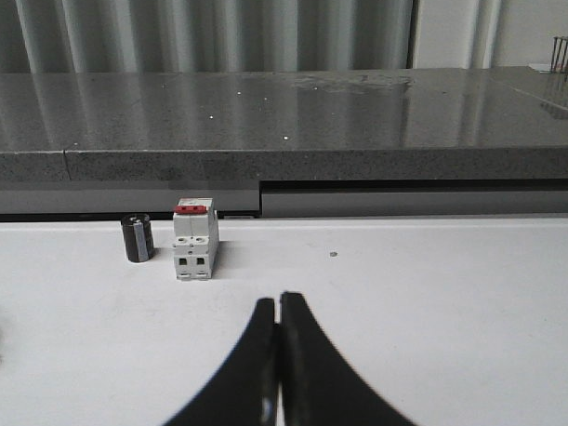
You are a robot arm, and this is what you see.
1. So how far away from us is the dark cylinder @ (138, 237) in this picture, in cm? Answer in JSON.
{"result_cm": 47.4}
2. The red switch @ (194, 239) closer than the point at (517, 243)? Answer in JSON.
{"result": true}
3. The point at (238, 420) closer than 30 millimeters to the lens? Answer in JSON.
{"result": false}
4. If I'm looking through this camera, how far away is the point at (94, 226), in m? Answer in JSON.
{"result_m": 0.562}
